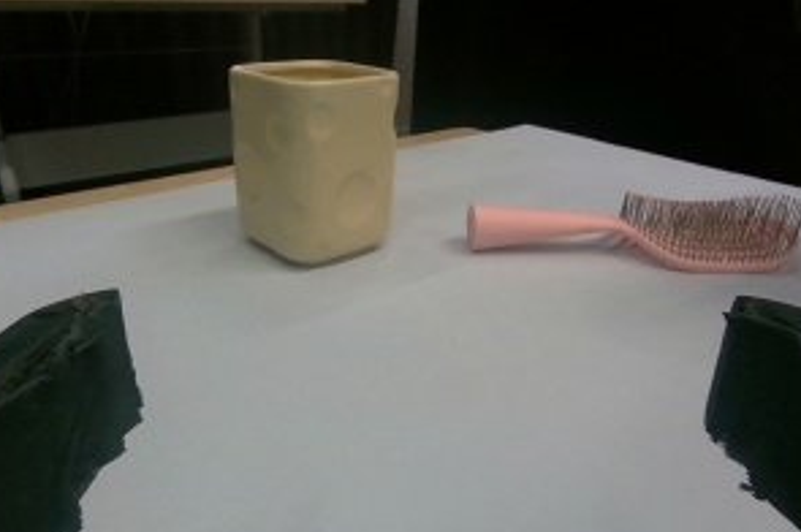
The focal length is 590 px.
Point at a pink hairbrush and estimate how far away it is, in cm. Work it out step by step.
Location: (734, 234)
Opposite edges: (468, 228), (796, 234)
Span in the image = √((796 − 468)² + (234 − 228)²) = 328 px
Physical span ≈ 21.9 cm
Distance from the camera = focal length × physical span ÷ span in the image = 590 × 21.9 ÷ 328 = 39.4 cm
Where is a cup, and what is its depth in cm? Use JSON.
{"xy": [313, 107], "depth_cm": 31.3}
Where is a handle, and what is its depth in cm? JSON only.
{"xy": [500, 226], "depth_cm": 38.2}
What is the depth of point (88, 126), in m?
1.66
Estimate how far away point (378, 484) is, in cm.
21.1
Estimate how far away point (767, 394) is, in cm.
8.6
